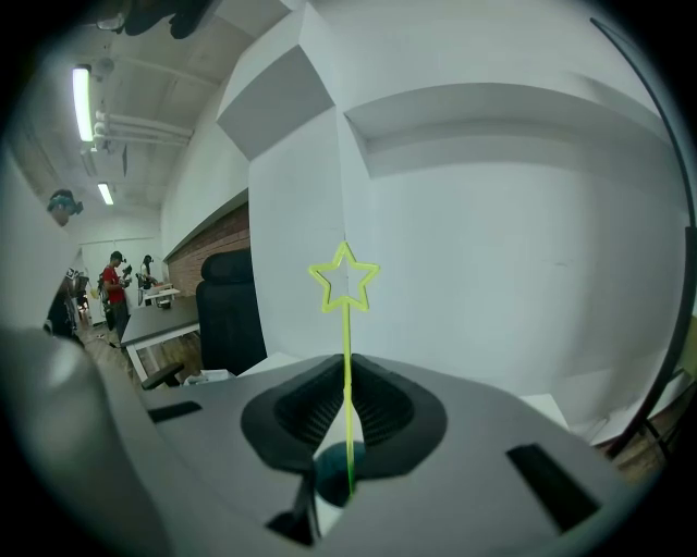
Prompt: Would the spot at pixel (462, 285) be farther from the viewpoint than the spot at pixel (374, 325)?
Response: No.

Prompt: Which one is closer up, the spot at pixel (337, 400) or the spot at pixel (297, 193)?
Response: The spot at pixel (337, 400).

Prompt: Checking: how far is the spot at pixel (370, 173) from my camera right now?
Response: 477 mm.

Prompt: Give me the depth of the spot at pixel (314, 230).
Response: 395 mm.

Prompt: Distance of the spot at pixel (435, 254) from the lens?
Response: 431 mm.

